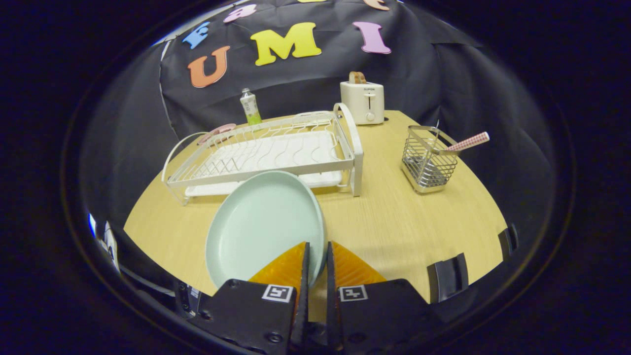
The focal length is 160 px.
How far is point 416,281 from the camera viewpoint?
0.124 m

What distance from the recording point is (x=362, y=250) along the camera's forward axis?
177 mm

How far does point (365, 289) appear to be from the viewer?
2.39 inches

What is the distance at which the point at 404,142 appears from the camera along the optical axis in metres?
0.394

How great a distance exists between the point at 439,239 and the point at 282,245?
216mm

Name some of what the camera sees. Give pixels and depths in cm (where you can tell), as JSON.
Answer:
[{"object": "wire basket", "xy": [428, 157]}, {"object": "dish rack", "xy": [266, 153], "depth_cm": 37.8}, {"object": "pale green plate", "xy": [262, 227], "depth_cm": 18.7}, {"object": "spoon", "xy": [468, 142]}]

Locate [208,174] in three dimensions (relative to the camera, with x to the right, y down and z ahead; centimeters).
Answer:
(-28.3, -2.1, 32.9)

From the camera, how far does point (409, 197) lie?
239 millimetres

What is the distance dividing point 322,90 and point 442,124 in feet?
2.509

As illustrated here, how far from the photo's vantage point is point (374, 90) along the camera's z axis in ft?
1.255

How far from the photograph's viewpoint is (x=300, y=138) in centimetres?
42.1

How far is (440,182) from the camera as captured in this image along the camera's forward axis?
22.0cm

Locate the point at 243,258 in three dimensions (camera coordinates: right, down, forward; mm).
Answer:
(-95, 110, 159)

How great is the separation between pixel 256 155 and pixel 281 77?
0.559 metres

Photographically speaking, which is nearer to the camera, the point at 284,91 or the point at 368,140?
the point at 368,140

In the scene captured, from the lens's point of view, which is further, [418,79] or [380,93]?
[418,79]

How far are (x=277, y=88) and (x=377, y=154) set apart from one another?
64.3cm

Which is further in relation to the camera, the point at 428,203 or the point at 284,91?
the point at 284,91
